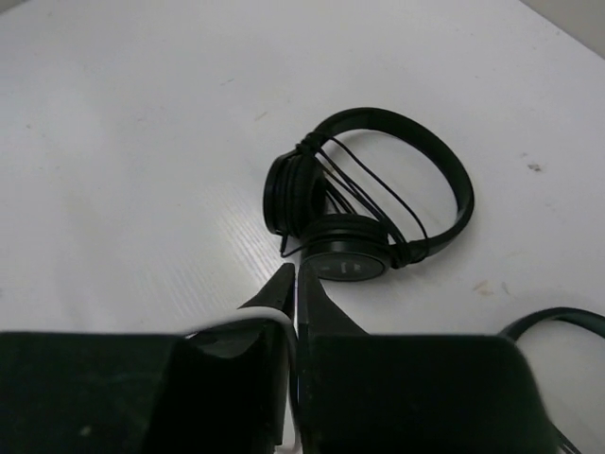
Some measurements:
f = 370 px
Operator: Within 5cm, is the end effector aimed at the black headset at column 345, row 245?
Robot: No.
Operator: With 20cm more along my pointing direction, would I still be short of the black headset at column 345, row 245?
Robot: No.
